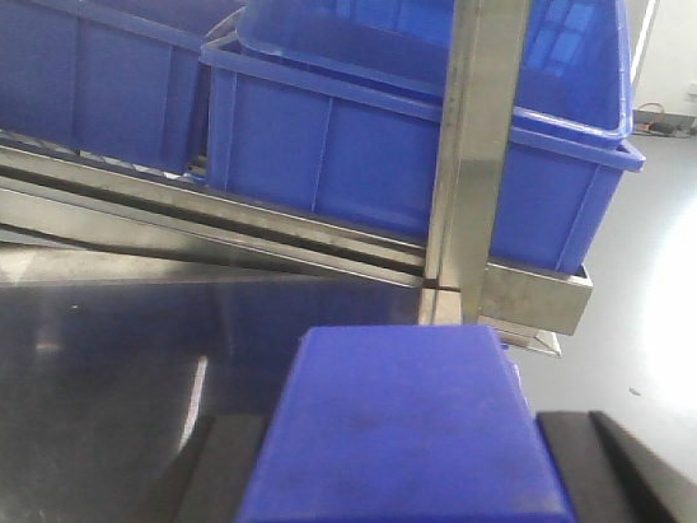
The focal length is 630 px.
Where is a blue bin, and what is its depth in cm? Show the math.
Location: (406, 489)
Edges: (255, 468), (553, 468)
Size in the image = 553 − 255 = 298 px
Actual size ≈ 4.0 cm
Distance from the camera = focal length × actual size / size in the image = 630 × 4.0 / 298 = 8.5 cm
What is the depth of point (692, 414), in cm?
172.2
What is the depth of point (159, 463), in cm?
40.8
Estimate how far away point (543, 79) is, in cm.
94.4
